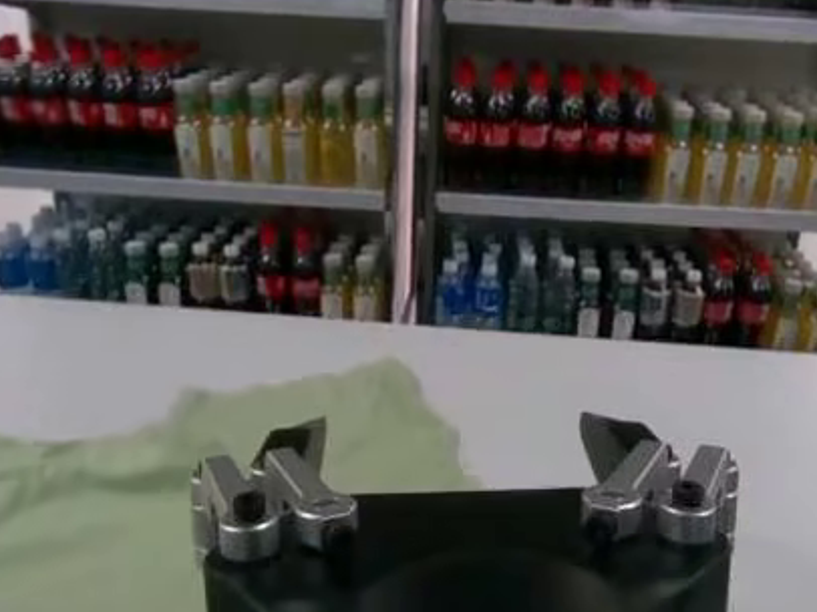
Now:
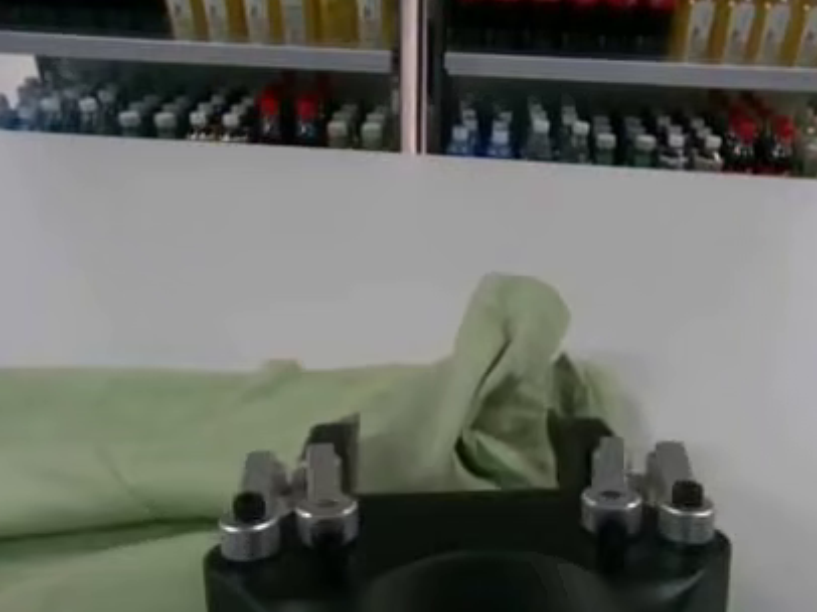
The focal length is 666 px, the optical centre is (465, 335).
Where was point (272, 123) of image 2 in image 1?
[270, 255]
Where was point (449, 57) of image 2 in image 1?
[441, 196]
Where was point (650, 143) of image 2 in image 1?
[634, 277]
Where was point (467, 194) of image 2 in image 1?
[437, 372]
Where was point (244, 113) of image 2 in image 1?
[245, 244]
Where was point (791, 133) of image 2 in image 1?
[770, 268]
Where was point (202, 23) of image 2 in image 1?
[209, 164]
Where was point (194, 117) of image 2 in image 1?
[196, 248]
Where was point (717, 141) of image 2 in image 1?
[698, 275]
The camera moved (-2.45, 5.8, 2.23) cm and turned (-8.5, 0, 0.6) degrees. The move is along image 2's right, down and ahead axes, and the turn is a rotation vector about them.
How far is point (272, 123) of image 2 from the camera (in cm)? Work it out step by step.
Match in image 1: (270, 255)
Lens distortion: small
Corrected for the turn = (270, 255) rotated by (8.5, 0, -0.6) degrees = (263, 154)
Shift in y = 154 − 123 = 31 px
Pixels from centre = 154 − 335 = -181 px
Depth = (focal length × move down − pixels from centre × move ahead) / shift = (666 × 5.8 − (-181) × 2.23) / 31 = (3862.8 − (-403.63)) / 31 = 4266.43 / 31 = 137.6 cm
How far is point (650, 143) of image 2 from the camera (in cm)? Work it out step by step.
Match in image 1: (634, 277)
Lens distortion: small
Corrected for the turn = (634, 277) rotated by (8.5, 0, -0.6) degrees = (637, 174)
Shift in y = 174 − 143 = 31 px
Pixels from centre = 174 − 335 = -161 px
Depth = (focal length × move down − pixels from centre × move ahead) / shift = (666 × 5.8 − (-161) × 2.23) / 31 = (3862.8 − (-359.03)) / 31 = 4221.83 / 31 = 136.2 cm
